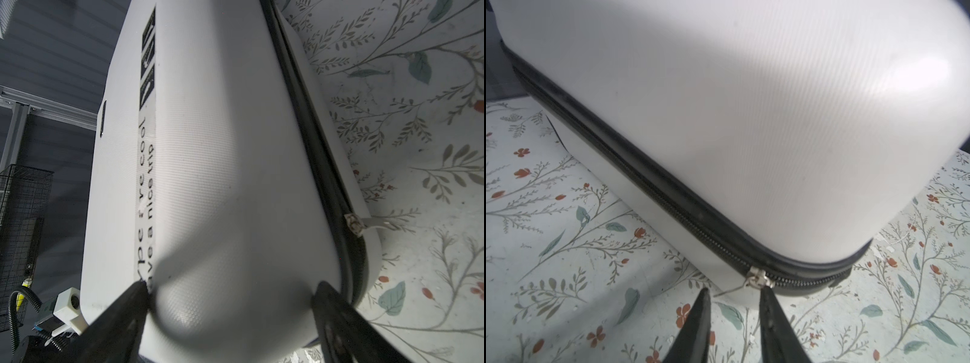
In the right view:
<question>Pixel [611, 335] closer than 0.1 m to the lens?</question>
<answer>No.</answer>
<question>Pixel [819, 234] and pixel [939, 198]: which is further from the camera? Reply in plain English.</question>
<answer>It's pixel [939, 198].</answer>
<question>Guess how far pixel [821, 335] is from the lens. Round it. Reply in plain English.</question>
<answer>It's 0.18 m away.</answer>
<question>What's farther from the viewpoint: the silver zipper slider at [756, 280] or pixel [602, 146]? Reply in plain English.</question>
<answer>Pixel [602, 146] sits farther back.</answer>
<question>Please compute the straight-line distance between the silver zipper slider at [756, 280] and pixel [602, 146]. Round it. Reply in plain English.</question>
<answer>0.13 m or so.</answer>
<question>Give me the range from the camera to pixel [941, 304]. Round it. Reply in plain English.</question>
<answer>About 0.22 m from the camera.</answer>
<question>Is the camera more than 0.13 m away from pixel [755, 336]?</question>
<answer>Yes.</answer>
